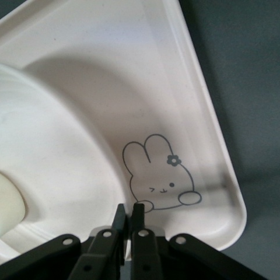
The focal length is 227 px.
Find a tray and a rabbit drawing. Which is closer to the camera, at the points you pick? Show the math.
Tray: pixel (186, 111), depth ≈ 15.5 cm
Rabbit drawing: pixel (160, 181), depth ≈ 17.5 cm
Compare the depths: 15.5 < 17.5
Answer: tray
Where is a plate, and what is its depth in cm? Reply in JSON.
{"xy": [40, 152], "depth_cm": 17.8}
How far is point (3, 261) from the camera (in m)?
0.252
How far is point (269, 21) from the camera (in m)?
0.130
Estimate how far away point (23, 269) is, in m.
0.091
